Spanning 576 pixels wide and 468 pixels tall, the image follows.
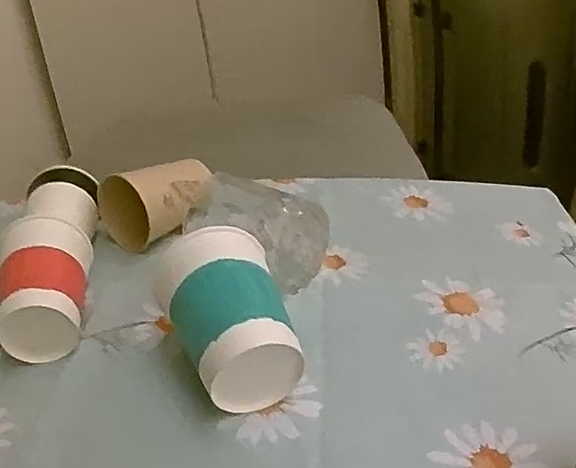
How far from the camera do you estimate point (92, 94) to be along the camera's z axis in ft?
5.156

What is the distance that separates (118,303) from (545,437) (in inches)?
11.84

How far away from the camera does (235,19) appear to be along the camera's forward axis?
1451 millimetres

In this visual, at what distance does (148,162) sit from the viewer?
29.62 inches

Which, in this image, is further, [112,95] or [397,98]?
[112,95]

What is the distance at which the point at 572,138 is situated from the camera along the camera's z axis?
1.003 meters

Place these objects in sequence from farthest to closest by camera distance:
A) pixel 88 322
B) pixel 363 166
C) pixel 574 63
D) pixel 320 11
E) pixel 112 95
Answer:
1. pixel 112 95
2. pixel 320 11
3. pixel 574 63
4. pixel 363 166
5. pixel 88 322

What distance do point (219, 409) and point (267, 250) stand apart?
11.0 centimetres

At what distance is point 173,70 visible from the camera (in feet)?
5.023

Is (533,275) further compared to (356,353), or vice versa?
(533,275)

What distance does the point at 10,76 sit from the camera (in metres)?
1.367

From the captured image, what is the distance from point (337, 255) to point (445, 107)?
31.37 inches

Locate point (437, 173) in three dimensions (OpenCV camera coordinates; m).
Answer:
(0.342, -0.146, 1.200)

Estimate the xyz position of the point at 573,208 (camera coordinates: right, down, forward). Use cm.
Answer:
(60.1, -8.5, 101.6)

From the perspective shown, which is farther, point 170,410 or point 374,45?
point 374,45

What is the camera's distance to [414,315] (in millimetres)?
354

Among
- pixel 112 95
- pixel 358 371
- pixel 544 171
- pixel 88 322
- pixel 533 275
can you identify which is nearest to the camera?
pixel 358 371

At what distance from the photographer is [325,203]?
50.0cm

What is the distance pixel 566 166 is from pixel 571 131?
0.251ft

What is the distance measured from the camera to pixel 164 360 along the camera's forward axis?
1.057ft

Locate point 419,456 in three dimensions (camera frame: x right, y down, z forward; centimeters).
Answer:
(7.1, 10.8, 25.3)

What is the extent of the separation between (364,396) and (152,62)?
4.705 feet

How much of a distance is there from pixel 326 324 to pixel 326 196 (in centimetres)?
19.1
